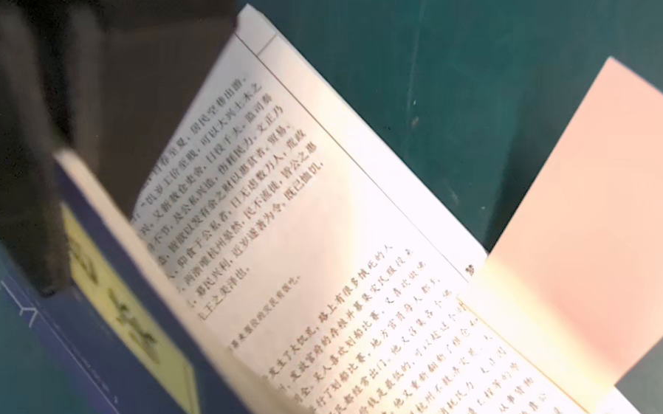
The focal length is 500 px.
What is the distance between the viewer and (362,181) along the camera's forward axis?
16.5 centimetres

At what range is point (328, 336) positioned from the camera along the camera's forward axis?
160 mm

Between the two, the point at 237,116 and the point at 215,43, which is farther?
the point at 237,116

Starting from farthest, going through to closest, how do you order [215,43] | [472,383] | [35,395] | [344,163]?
[35,395] > [344,163] > [472,383] > [215,43]

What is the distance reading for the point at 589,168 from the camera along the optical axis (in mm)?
122

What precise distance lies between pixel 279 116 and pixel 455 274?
78mm

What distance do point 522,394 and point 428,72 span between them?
10.1cm

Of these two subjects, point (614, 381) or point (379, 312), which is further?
point (379, 312)

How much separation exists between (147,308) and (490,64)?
0.389ft

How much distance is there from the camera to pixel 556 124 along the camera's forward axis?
0.145 meters

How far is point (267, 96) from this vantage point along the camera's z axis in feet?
0.596

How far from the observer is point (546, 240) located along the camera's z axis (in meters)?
0.133

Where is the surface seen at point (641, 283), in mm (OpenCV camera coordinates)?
(83, 19, 117)

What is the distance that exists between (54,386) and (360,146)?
13.9 centimetres

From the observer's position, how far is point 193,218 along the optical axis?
0.600ft

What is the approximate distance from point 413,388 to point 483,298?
34 mm

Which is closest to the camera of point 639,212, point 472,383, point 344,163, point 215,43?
point 215,43

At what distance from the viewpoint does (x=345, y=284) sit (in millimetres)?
162

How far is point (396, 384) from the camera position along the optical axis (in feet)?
0.494

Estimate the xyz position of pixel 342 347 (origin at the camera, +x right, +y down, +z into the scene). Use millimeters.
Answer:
(5, 42, 158)

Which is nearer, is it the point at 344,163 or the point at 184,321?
the point at 184,321

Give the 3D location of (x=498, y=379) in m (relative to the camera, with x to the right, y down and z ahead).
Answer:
(0.050, 0.049, 0.140)
